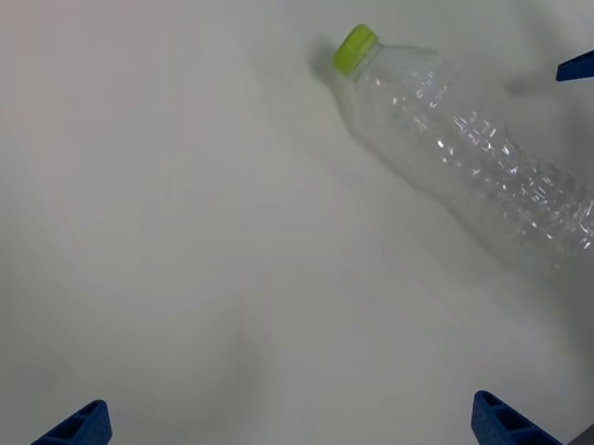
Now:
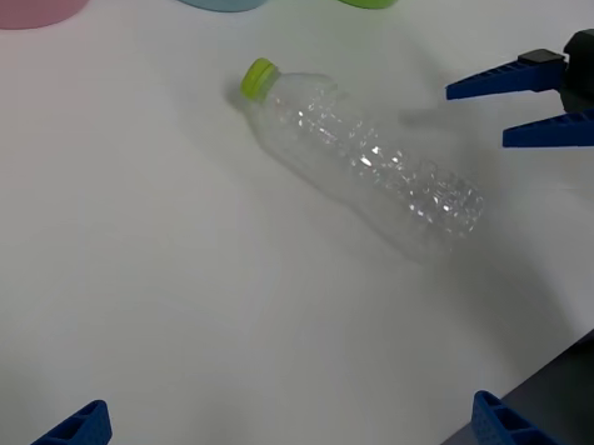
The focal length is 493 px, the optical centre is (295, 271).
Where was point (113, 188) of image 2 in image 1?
[187, 185]
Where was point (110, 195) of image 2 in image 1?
[184, 194]
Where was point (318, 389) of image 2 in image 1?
[402, 420]
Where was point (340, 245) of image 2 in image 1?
[432, 252]
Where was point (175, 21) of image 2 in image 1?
out of view
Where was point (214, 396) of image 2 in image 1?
[295, 430]
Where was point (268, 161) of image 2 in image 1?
[356, 149]
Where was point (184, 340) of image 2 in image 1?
[264, 367]
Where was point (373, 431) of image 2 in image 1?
out of view
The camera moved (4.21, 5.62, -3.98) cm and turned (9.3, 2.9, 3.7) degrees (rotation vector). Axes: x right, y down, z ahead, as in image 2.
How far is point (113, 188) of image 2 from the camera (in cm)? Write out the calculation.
Match in image 1: (187, 185)
Lens distortion: small
Without the rotation = (187, 185) rotated by (-9.3, -2.9, -3.7) degrees = (159, 273)
Parallax in y = 273 - 188 = 85 px
Pixels from centre = 273 - 271 = 2 px
Depth = (focal length * move down - pixels from centre * move ahead) / parallax = (493 * 5.62 - 2 * (-3.98)) / 85 = (2770.66 - (-7.96)) / 85 = 2778.62 / 85 = 32.7 cm
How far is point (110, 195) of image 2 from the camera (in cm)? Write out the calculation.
Match in image 1: (184, 194)
Lens distortion: small
Without the rotation = (184, 194) rotated by (-9.3, -2.9, -3.7) degrees = (157, 282)
Parallax in y = 282 - 195 = 87 px
Pixels from centre = 282 - 271 = 11 px
Depth = (focal length * move down - pixels from centre * move ahead) / parallax = (493 * 5.62 - 11 * (-3.98)) / 87 = (2770.66 - (-43.78)) / 87 = 2814.44 / 87 = 32.3 cm
